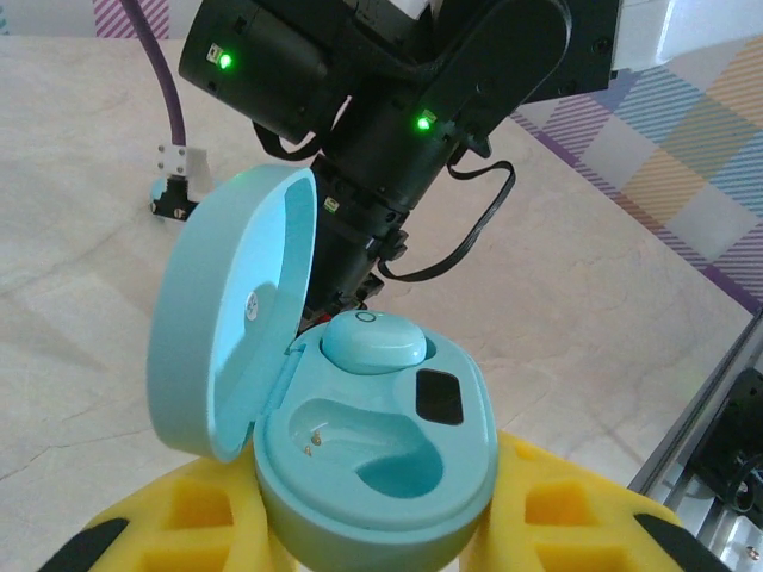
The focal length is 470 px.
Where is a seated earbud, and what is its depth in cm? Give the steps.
Position in the image: (372, 341)
Endpoints: (322, 342), (426, 342)
Apparent span = 426 - 322 = 104 px
Real span ≈ 2.1 cm
Depth = focal length · real span / apparent span = 470 · 2.1 / 104 = 9.5 cm
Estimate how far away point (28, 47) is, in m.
0.49
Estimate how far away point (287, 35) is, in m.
0.18
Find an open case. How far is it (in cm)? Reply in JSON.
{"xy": [277, 462], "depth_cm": 6.6}
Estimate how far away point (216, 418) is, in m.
0.07
